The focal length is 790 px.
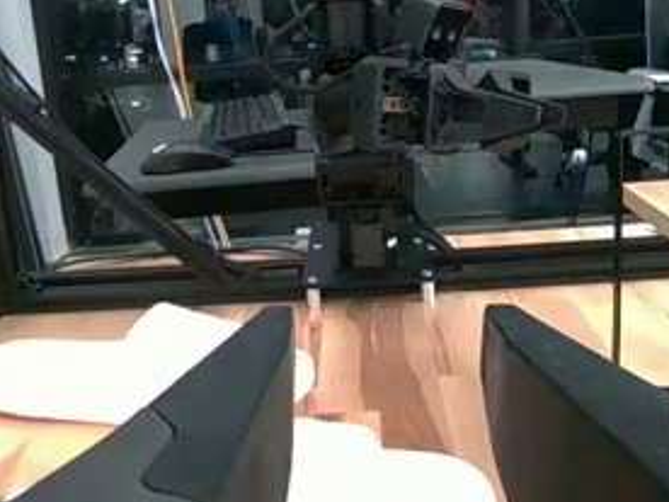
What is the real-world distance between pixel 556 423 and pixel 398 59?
0.54 meters

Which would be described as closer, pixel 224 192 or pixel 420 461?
pixel 420 461

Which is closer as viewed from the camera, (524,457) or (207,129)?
(524,457)

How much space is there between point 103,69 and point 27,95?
118.11 inches

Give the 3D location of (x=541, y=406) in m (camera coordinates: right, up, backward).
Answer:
(0.022, -0.016, -0.084)

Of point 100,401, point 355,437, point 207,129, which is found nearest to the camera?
point 355,437

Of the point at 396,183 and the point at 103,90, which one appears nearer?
the point at 396,183

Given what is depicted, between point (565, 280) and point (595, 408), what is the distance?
0.71m

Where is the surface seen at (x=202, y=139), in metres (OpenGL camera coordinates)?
(-0.203, 0.172, -1.194)

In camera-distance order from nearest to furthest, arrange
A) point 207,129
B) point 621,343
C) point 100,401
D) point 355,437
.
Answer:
point 355,437 < point 100,401 < point 621,343 < point 207,129

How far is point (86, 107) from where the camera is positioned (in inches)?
141.00

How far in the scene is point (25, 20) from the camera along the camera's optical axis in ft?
11.47

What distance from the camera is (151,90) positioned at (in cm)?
357.1

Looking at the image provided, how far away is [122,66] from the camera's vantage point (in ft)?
11.64

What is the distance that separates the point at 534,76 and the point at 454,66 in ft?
2.46

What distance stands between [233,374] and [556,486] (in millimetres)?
35

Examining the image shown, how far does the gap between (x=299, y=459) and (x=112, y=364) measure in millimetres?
254

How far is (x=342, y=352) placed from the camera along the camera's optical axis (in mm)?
640

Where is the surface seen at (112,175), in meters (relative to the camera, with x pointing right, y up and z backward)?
(-0.213, 0.073, -0.746)

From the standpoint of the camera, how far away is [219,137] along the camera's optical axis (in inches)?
47.37

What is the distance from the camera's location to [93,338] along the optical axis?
70.4 cm

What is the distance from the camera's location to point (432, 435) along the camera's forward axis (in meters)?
0.51

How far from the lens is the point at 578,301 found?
70.9cm
